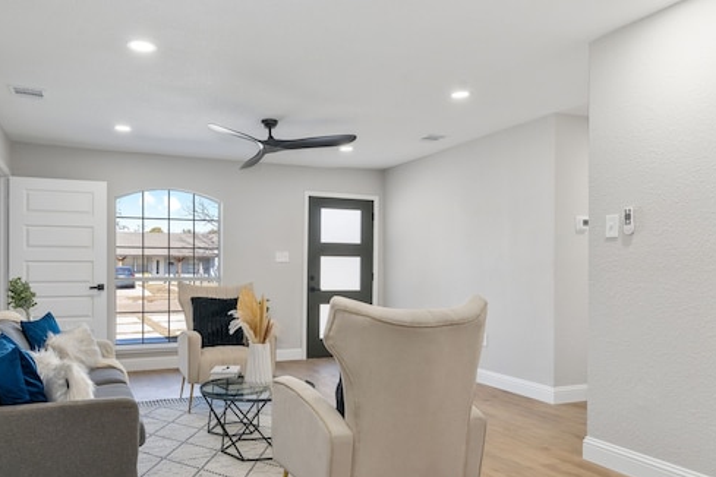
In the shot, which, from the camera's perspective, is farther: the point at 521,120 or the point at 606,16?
the point at 521,120

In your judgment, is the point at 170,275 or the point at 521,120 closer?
the point at 521,120

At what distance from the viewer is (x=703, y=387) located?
2758 mm

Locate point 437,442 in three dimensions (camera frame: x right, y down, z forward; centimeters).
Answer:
(32, 82, 220)

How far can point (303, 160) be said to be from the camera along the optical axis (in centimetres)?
669

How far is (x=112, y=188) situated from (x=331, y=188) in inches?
104

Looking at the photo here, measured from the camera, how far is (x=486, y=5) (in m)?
2.89

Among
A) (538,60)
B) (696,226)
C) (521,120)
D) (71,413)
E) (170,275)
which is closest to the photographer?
(71,413)

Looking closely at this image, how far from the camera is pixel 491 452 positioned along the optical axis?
11.3 feet

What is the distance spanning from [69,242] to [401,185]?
390cm

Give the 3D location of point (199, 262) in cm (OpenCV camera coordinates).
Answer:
(-190, 29, 651)

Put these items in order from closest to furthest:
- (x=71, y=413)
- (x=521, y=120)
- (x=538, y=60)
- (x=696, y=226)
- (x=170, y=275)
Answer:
(x=71, y=413) → (x=696, y=226) → (x=538, y=60) → (x=521, y=120) → (x=170, y=275)

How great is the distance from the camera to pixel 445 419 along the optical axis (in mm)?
2203

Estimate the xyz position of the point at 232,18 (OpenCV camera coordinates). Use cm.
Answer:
(-68, -117, 296)

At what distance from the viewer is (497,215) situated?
550 centimetres

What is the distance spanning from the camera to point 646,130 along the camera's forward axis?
122 inches

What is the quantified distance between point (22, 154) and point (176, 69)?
303cm

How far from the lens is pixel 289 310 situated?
6829 mm

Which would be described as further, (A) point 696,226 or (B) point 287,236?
(B) point 287,236

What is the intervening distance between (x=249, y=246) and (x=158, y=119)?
221cm

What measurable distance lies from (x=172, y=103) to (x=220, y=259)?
8.30ft

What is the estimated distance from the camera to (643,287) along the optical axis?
305 centimetres

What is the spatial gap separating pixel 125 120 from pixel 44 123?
780 mm
